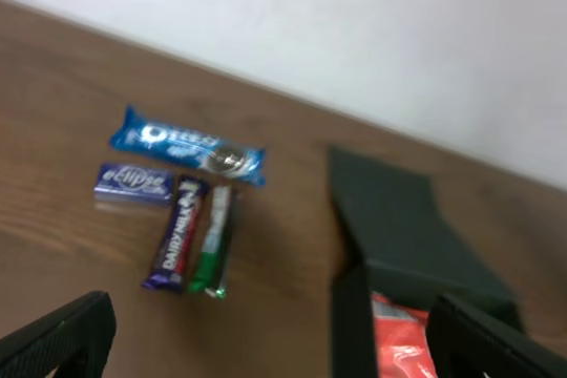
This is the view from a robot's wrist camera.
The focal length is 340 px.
If you crop this photo from the bottom edge upward, is the red packet at (399, 321) the last of the two to be cut away, compared with the blue Oreo pack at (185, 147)?
=> no
Is the x-value of the red packet at (399, 321) larger than that of the blue Oreo pack in the image?
=> yes
If the image were mirrored left-to-right, which side would the blue Oreo pack be on relative to the red packet at (399, 321), left or right?
=> right
